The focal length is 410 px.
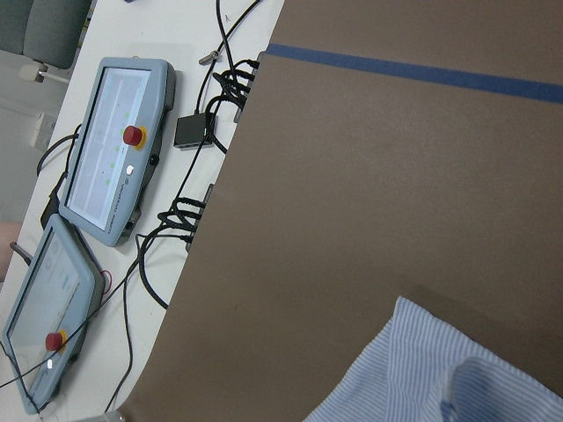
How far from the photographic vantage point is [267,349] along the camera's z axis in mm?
304

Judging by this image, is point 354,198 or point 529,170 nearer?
point 529,170

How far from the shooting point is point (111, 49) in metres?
0.720

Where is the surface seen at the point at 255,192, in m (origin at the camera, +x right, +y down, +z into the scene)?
(-0.022, -0.015, 0.336)

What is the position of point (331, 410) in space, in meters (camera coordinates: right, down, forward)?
(0.031, 0.127, 0.257)

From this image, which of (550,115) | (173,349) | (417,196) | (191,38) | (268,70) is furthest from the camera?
(191,38)

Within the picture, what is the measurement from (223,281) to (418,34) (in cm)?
23.7

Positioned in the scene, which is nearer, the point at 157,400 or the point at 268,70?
the point at 268,70

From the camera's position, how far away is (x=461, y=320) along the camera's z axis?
0.225m

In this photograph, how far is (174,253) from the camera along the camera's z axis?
0.539 m

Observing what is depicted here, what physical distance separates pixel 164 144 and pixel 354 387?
1.507ft

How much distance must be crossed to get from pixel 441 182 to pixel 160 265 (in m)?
0.420

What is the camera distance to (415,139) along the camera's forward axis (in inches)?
10.13

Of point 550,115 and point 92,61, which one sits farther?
point 92,61

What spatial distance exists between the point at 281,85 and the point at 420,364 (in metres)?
0.232

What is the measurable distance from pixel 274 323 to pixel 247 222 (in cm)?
8.5

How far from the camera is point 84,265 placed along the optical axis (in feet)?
2.051

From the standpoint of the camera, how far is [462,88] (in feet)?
0.800

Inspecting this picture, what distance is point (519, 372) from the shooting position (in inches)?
7.65

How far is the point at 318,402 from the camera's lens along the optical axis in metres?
0.271

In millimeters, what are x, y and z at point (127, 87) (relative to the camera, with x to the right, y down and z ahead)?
(-236, -185, 616)

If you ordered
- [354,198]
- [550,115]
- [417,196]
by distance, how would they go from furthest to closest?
[354,198] → [417,196] → [550,115]

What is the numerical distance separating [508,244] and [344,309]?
106 mm
